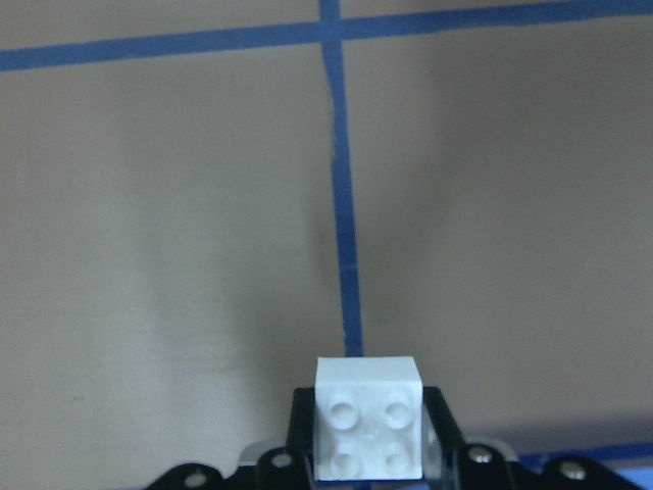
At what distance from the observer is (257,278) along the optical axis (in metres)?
0.24

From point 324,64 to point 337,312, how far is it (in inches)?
4.91

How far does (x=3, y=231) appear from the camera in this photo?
240mm

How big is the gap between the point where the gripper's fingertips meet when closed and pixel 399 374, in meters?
0.03

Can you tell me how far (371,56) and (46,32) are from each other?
15.7 cm

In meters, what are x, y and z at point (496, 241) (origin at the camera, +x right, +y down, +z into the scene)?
(0.086, -0.003, 0.244)

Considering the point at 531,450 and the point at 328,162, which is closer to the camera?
the point at 328,162

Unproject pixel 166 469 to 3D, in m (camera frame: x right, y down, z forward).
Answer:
(-0.090, 0.122, 0.261)

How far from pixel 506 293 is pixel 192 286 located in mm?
164

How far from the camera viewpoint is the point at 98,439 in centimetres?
25.8

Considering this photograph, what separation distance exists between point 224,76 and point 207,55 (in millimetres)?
12

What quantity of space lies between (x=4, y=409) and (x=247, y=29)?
238 millimetres

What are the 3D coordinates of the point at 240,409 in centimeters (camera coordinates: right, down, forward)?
(-4.8, 8.8, 25.6)

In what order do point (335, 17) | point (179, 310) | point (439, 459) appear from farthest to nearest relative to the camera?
1. point (179, 310)
2. point (335, 17)
3. point (439, 459)

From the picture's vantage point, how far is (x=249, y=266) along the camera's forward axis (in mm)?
244

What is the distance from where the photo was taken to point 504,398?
10.10 inches

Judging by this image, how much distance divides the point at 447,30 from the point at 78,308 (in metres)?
0.23

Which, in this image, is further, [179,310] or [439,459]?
[179,310]

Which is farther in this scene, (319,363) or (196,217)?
(196,217)

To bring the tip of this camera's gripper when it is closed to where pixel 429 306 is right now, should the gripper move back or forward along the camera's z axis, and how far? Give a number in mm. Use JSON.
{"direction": "forward", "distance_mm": 88}

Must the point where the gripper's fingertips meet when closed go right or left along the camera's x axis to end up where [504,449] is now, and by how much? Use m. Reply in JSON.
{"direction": "right", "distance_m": 0.031}

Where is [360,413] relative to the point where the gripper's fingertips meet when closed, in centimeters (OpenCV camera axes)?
(-0.3, -0.8, -1.9)

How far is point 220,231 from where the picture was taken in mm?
241

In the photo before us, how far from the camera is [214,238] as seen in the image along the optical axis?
0.24 metres

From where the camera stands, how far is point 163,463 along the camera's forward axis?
0.26 m

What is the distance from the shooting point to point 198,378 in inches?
9.95

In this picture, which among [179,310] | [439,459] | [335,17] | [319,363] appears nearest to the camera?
[439,459]
